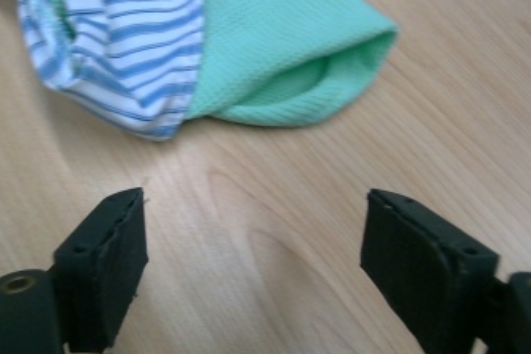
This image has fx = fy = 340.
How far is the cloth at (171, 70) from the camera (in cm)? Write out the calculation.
True size ≈ 14.4 cm
Endpoints: (37, 70), (377, 70)
Apparent size = 377 - 37 = 340 px
Distance from the camera = focal length · true size / apparent size = 340 · 14.4 / 340 = 14.4 cm
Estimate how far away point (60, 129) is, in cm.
13.5
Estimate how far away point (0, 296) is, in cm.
5.8
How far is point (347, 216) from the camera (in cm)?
14.3
